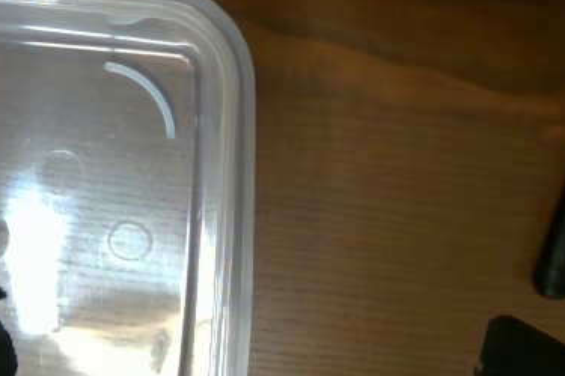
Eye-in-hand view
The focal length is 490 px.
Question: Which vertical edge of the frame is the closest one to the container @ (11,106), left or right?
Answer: left

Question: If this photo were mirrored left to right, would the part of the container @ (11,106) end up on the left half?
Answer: no

